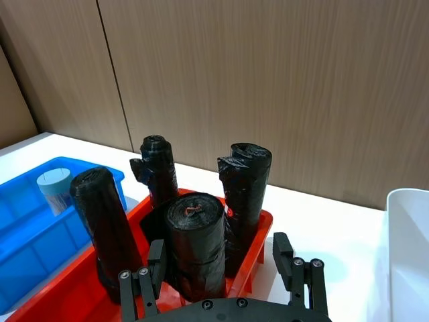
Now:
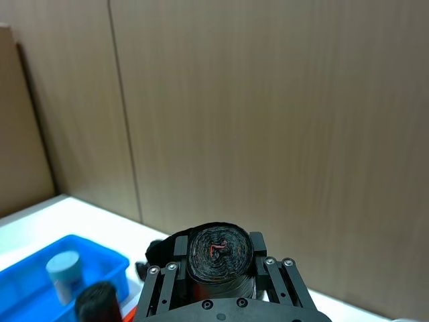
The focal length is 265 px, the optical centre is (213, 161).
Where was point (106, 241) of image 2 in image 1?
hidden
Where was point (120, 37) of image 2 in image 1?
out of view
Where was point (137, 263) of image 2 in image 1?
[132, 160]
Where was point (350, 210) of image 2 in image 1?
[352, 101]
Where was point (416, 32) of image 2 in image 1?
out of view
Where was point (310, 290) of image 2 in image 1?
[307, 194]
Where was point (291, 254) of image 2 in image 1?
[290, 160]
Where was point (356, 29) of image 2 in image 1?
out of view
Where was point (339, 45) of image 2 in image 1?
out of view
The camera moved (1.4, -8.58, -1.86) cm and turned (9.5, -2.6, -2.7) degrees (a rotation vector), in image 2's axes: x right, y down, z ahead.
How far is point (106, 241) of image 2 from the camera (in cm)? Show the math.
Same point in image 1: hidden, so can't triangulate
Estimated depth ≈ 62.8 cm
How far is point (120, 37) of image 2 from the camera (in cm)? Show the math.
Same point in image 1: out of view, so can't triangulate
Estimated depth ≈ 53.7 cm
